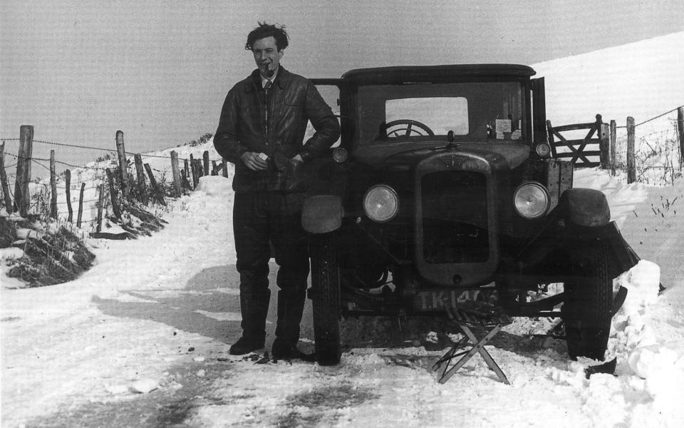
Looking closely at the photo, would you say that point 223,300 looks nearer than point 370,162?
No

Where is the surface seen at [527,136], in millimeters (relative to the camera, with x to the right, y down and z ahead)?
(1480, -616, 5398)

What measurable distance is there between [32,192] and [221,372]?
1095 cm

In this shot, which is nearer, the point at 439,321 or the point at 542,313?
the point at 542,313

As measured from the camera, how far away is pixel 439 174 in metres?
4.37

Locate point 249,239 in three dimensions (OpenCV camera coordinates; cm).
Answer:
(-67, 18, 487)

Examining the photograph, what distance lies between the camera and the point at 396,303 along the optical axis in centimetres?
438

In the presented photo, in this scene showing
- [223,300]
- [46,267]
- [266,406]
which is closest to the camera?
[266,406]

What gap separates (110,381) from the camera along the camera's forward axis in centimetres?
392

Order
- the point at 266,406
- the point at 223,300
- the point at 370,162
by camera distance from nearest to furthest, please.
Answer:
1. the point at 266,406
2. the point at 370,162
3. the point at 223,300

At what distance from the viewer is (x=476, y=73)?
534 cm

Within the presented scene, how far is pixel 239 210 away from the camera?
4902 mm

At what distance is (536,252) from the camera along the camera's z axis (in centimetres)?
423

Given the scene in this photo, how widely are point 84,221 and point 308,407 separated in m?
9.25

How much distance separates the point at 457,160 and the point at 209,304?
11.6 ft

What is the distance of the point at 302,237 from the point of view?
15.9 feet

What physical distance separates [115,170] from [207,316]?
10.2 m

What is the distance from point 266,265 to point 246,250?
0.76 ft

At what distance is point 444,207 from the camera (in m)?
4.34

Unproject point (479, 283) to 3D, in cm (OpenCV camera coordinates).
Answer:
(85, 43, 420)

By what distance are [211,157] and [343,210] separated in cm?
3483

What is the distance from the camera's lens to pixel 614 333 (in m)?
4.64

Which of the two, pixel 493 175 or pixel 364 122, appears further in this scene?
pixel 364 122
